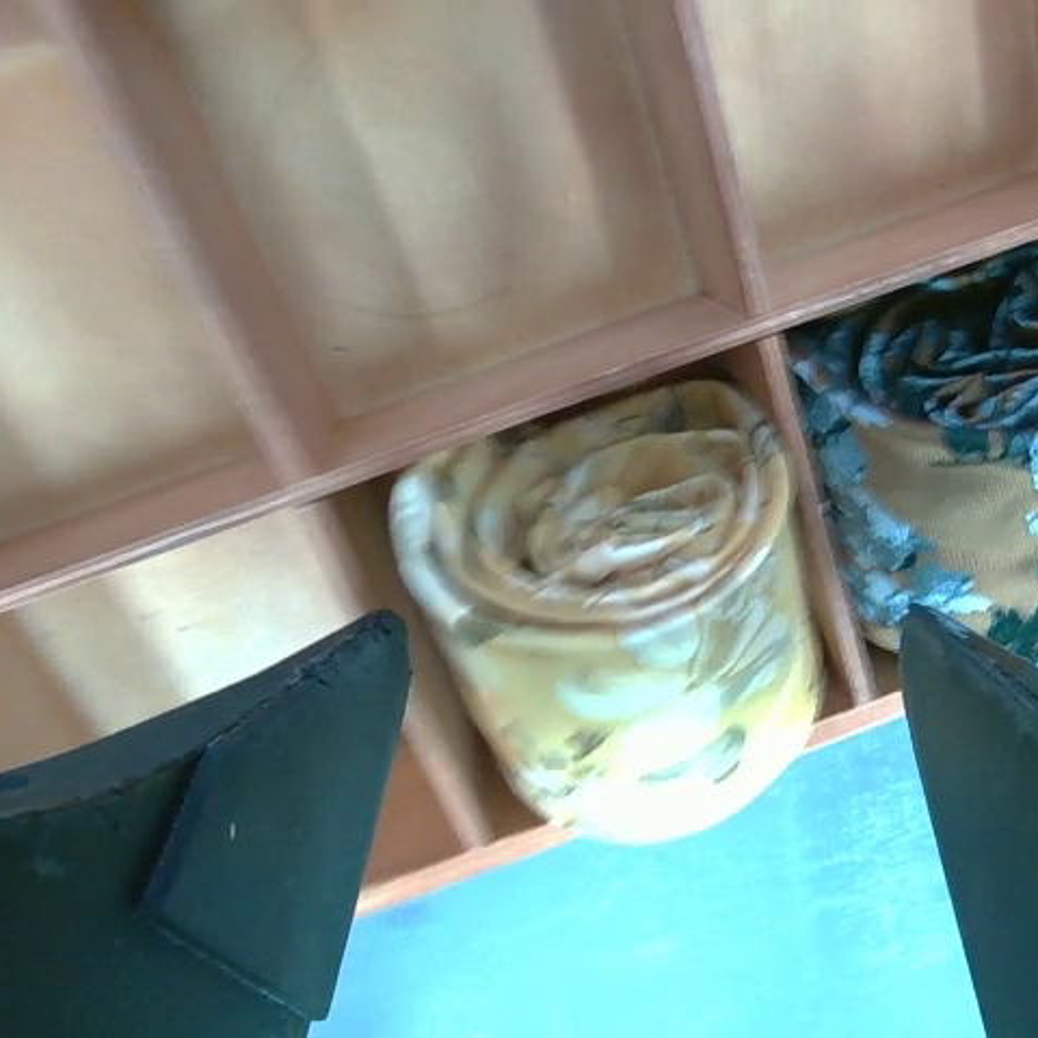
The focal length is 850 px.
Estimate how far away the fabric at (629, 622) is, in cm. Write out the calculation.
True size ≈ 6.2 cm
Edges: (454, 672), (799, 575)
Apparent size = √((799 - 454)² + (672 - 575)²) = 358 px
Depth = focal length · true size / apparent size = 850 · 6.2 / 358 = 14.7 cm
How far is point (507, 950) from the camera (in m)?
0.249
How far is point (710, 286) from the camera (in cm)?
17.1
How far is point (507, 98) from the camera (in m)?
0.163
